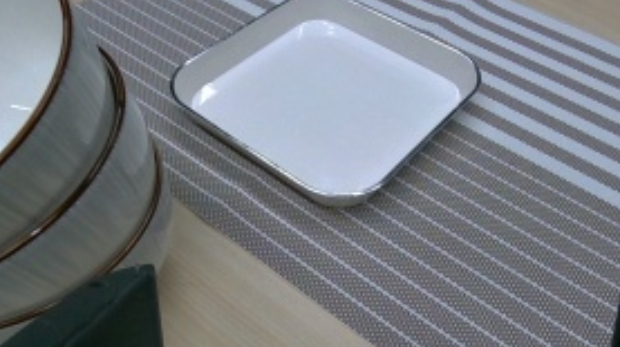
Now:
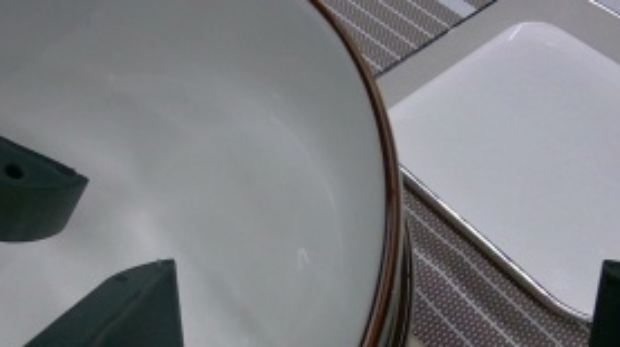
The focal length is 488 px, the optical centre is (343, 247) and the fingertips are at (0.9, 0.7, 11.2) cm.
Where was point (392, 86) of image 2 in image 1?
[200, 68]
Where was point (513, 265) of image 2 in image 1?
[289, 175]
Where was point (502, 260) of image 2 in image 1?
[281, 174]
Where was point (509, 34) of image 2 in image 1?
[298, 30]
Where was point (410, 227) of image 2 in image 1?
[210, 157]
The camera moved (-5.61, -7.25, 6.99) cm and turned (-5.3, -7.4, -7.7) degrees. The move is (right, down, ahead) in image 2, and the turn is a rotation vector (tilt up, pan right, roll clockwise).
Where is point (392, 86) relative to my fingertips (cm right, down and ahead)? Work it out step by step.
Match in image 1: (200, 68)
Lens distortion: small
Without the rotation = (200, 68) rotated by (5.3, 7.4, 7.7) degrees = (290, 7)
Shift in x = 290 - 392 = -102 px
Pixels from centre = 290 - 343 = -53 px
Depth = (focal length * move right - pixels from centre * move ahead) / shift = (488 * (-5.61) - (-53) * 6.99) / (-102) = (-2737.68 - (-370.47)) / (-102) = -2367.21 / (-102) = 23.2 cm
Right of the camera = (x - centre x) * depth / focal length = (392 - 343) * 23.2 / 488 = 2.3 cm
Down from the camera = (y - centre y) * depth / focal length = (86 - 247) * 23.2 / 488 = -7.7 cm
Offset = (right, down, depth) - fingertips = (2.3, -7.7, 23.2) - (0.9, 0.7, 11.2) = (1.4, -8.4, 12.0) cm
If I closed now, would that point be between the fingertips? no
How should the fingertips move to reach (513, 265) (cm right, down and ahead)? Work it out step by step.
Match in image 1: (289, 175)
Lens distortion: small
Without the rotation = (289, 175) rotated by (5.3, 7.4, 7.7) degrees = (365, 126)
Shift in x = 365 - 513 = -148 px
Pixels from centre = 365 - 343 = 22 px
Depth = (focal length * move right - pixels from centre * move ahead) / shift = (488 * (-5.61) - 22 * 6.99) / (-148) = (-2737.68 - 153.78) / (-148) = -2891.46 / (-148) = 19.5 cm
Right of the camera = (x - centre x) * depth / focal length = (513 - 343) * 19.5 / 488 = 6.8 cm
Down from the camera = (y - centre y) * depth / focal length = (265 - 247) * 19.5 / 488 = 0.7 cm
Offset = (right, down, depth) - fingertips = (6.8, 0.7, 19.5) - (0.9, 0.7, 11.2) = (5.9, 0.0, 8.3) cm
If I closed now, would that point be between the fingertips? no
